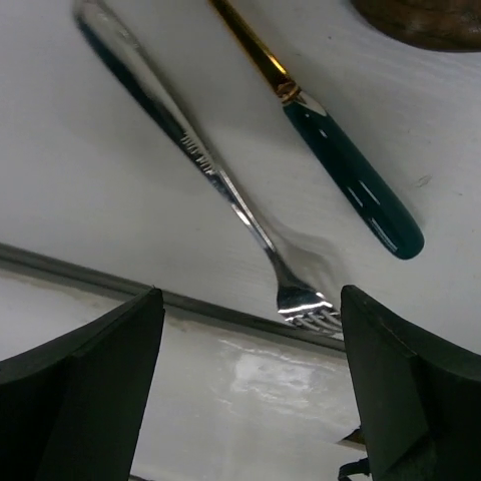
grip width for the teal handle at <378, 205> - 0.013 metres
sensor-to-teal handle at <378, 205> distance - 0.147 metres
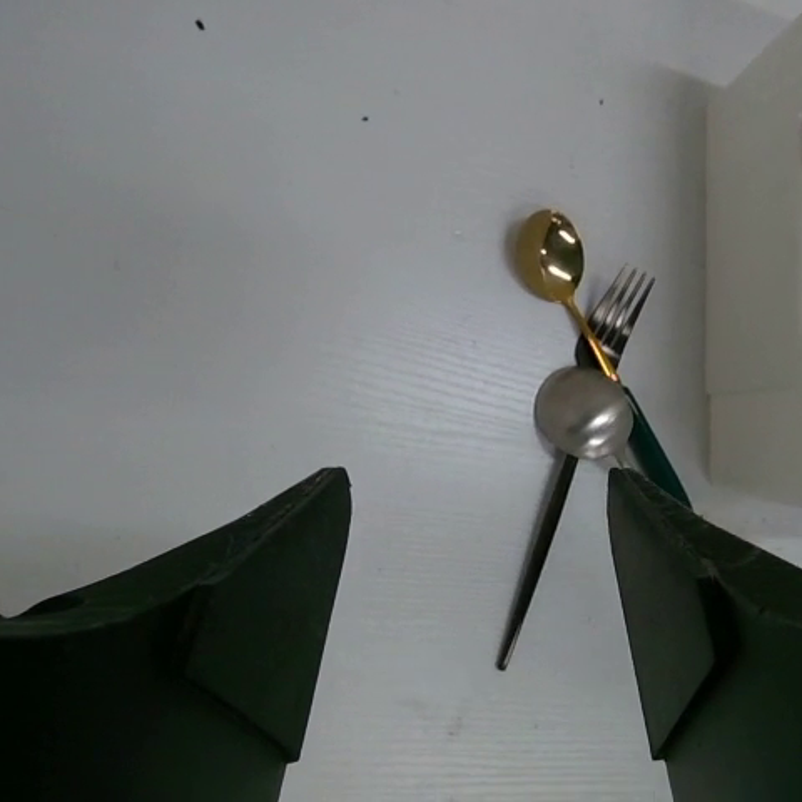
grip width for the silver spoon at <582, 408> - 0.051 metres
sensor-to-gold spoon at <548, 243> distance - 0.328 metres
